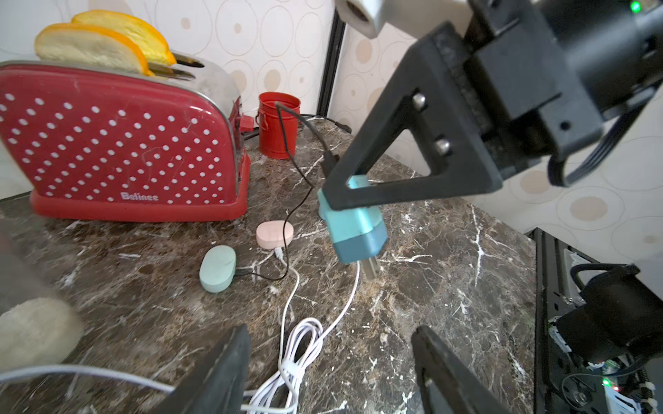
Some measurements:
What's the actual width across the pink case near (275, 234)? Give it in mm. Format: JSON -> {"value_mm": 59}
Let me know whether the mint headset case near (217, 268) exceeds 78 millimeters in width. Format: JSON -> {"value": false}
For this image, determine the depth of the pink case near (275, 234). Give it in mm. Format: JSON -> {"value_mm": 368}
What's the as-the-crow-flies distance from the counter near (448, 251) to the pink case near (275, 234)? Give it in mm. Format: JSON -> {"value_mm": 343}
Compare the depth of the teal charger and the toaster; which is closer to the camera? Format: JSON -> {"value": "teal charger"}
